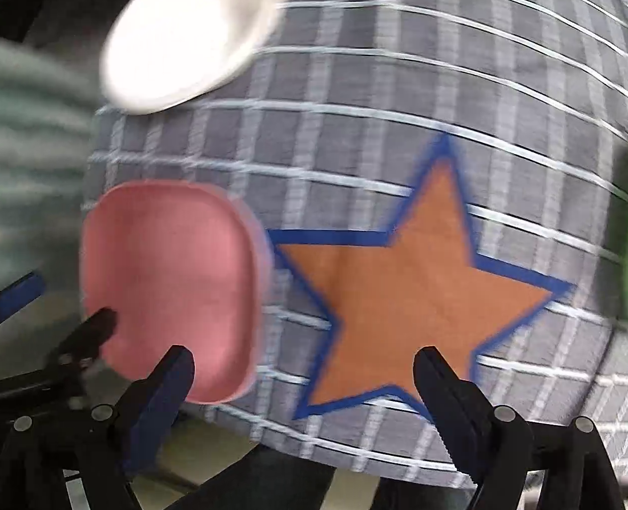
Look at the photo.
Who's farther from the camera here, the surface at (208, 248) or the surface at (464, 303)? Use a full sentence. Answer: Of the pair the surface at (208, 248) and the surface at (464, 303), the one farther out is the surface at (208, 248).
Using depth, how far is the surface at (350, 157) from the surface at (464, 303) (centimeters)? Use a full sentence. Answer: The actual distance between the surface at (350, 157) and the surface at (464, 303) is close to 12.2 cm.
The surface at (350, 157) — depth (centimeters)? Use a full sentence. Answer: From the viewpoint of this photo, the surface at (350, 157) is 19.9 cm away.
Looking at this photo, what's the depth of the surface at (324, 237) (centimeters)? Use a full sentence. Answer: The distance from the camera to the surface at (324, 237) is 20.9 cm.
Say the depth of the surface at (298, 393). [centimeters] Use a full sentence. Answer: The camera is separated from the surface at (298, 393) by 22.6 cm.
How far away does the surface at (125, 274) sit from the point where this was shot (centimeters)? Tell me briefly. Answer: The depth of the surface at (125, 274) is 23.6 cm.
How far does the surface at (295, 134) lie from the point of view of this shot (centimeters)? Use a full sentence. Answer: Relative to the camera, the surface at (295, 134) sits at a depth of 20.9 cm.
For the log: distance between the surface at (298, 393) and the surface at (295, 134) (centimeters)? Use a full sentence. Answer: distance from the surface at (298, 393) to the surface at (295, 134) is roughly 19.5 cm
